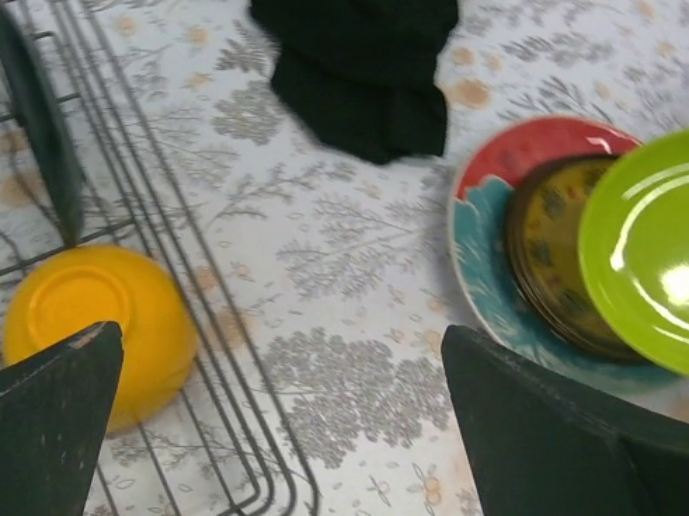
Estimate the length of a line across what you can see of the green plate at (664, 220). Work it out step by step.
Real size ≈ 13.7 cm
Opposite edges: (662, 138), (662, 365)
Size in pixels = 365 - 138 = 227 px
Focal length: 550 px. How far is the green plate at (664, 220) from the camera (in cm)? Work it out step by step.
Depth = focal length * real size / size in pixels = 550 * 13.7 / 227 = 33.2 cm
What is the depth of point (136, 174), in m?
0.40
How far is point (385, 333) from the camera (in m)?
0.38
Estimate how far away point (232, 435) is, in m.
0.34
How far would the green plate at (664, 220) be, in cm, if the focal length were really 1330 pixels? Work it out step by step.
Depth = focal length * real size / size in pixels = 1330 * 13.7 / 227 = 80.3 cm
